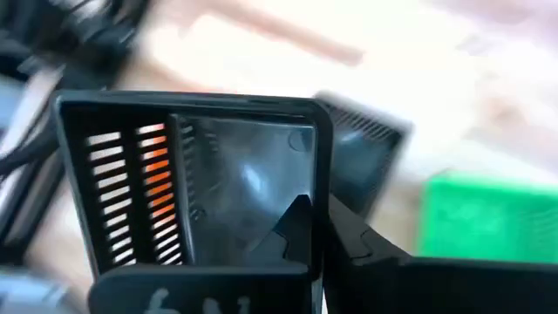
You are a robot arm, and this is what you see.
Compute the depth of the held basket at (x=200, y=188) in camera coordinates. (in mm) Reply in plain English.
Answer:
Close to 170 mm.
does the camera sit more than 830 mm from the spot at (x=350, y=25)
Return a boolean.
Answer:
false
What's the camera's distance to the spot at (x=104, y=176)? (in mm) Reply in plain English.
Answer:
I'd say 133 mm.
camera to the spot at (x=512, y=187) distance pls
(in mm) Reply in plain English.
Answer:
309 mm, roughly.
